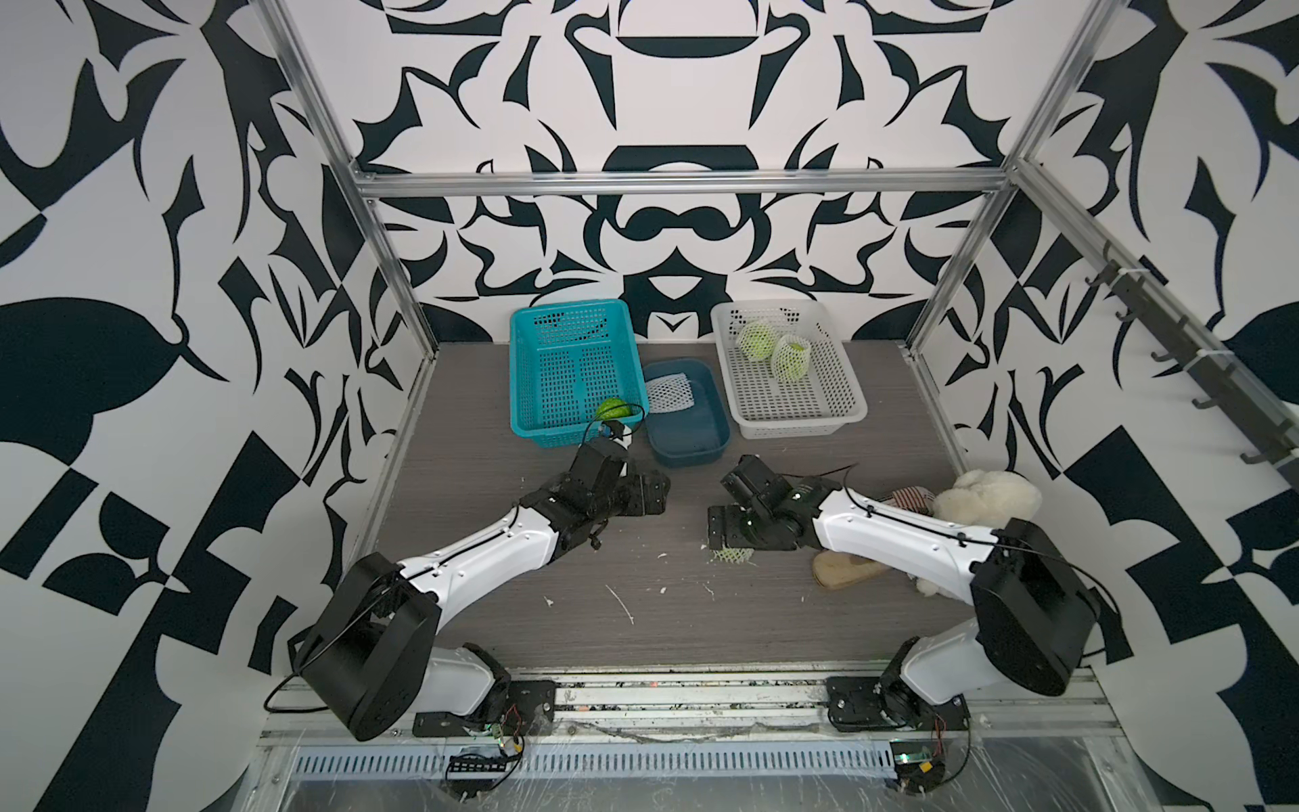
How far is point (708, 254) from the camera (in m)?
1.090
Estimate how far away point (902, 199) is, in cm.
99.8
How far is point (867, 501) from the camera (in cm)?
58.5
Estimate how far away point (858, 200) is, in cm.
99.7
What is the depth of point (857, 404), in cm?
100.1
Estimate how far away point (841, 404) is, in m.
1.053
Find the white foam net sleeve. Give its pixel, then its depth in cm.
(756, 338), 113.7 cm
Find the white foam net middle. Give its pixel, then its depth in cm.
(789, 358), 110.2 cm
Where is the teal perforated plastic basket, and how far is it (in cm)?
(567, 358), 119.5 cm
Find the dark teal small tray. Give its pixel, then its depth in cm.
(689, 416), 110.6 cm
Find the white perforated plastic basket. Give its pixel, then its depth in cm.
(788, 370), 111.6 cm
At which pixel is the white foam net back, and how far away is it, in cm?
(672, 392), 108.4 cm
